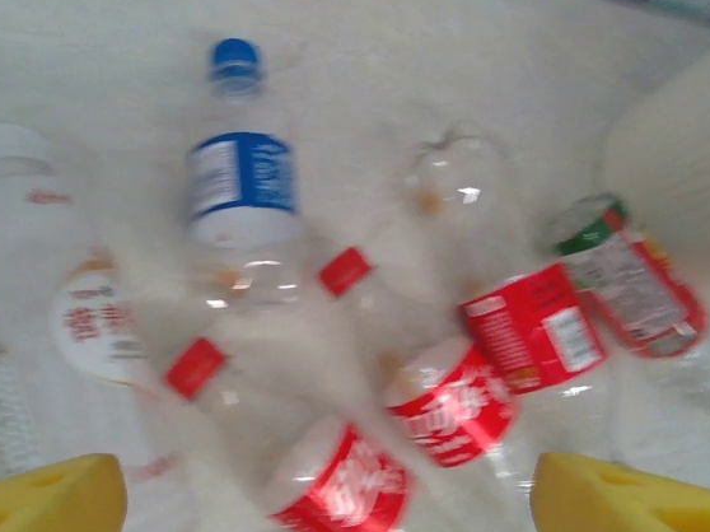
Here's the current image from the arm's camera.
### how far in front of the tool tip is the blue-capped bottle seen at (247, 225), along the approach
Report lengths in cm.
17.1 cm ahead.

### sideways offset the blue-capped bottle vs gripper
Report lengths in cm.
3.8 cm left, more or less.

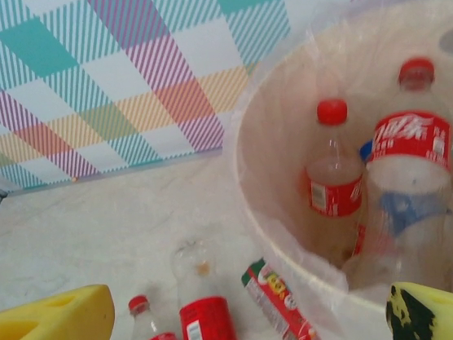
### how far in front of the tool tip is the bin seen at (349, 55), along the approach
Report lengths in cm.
26.4 cm ahead.

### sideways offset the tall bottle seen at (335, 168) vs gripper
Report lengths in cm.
10.2 cm right, more or less.

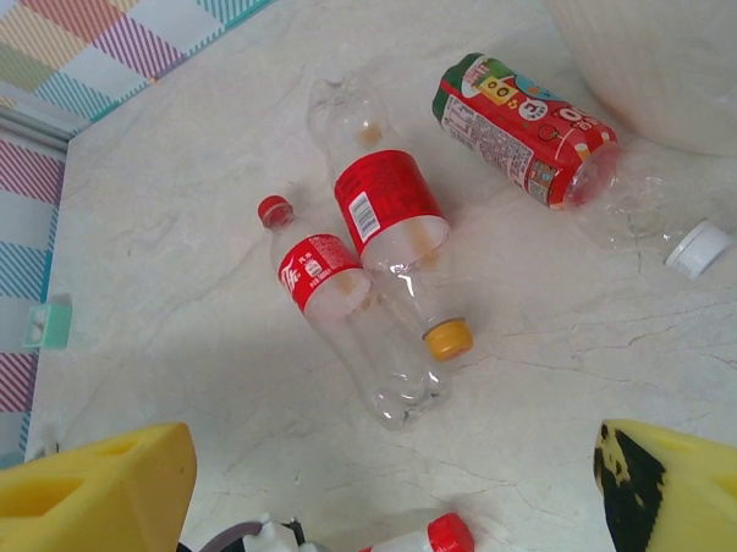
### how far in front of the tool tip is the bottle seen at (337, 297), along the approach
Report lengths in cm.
25.6 cm ahead.

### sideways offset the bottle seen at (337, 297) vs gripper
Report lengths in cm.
4.0 cm left, more or less.

